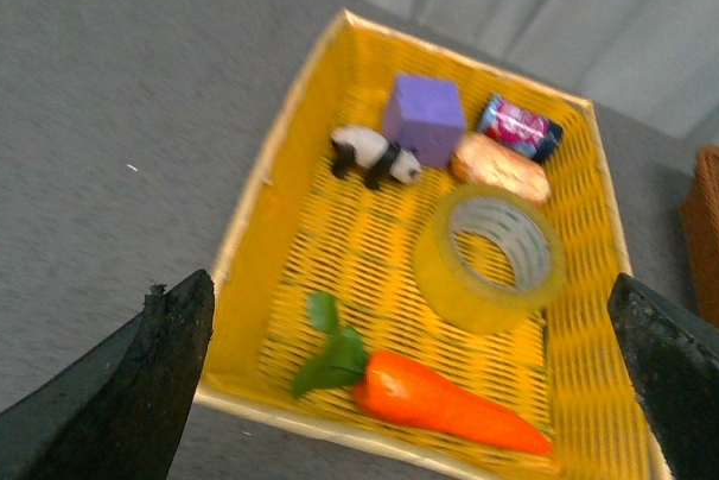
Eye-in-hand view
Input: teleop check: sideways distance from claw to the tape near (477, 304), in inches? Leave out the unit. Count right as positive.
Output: +2.8
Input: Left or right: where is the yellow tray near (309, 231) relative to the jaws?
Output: left
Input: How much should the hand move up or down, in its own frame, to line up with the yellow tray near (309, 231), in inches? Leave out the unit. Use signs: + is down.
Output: +5.5
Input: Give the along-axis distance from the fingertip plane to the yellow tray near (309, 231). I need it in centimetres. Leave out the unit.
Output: 23.5
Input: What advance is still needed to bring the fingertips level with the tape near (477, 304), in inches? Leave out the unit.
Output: 6.8
